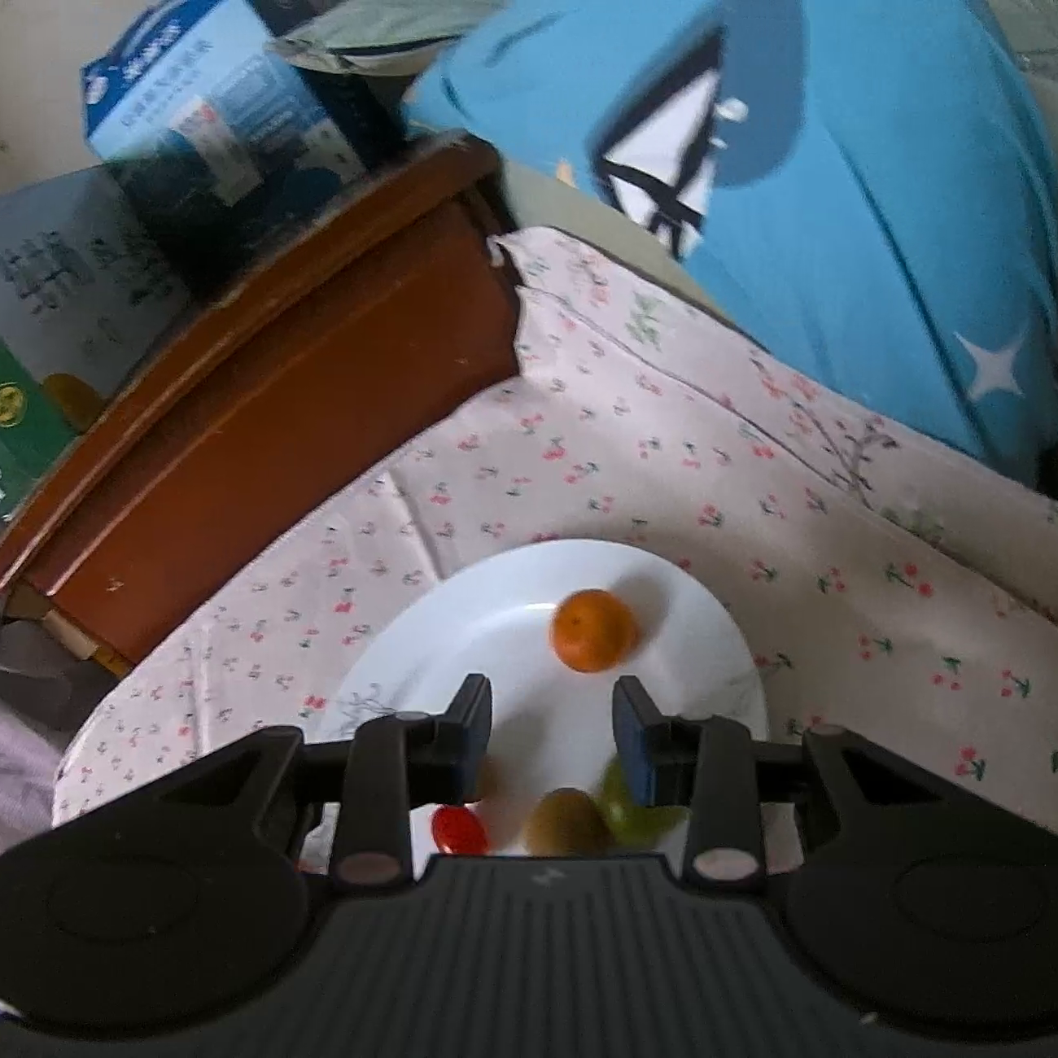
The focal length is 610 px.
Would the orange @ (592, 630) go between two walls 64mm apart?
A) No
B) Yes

B)

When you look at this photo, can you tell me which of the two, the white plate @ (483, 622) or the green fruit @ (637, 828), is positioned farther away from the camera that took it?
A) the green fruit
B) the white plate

B)

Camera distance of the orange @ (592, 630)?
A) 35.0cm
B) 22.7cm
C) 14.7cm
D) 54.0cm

B)

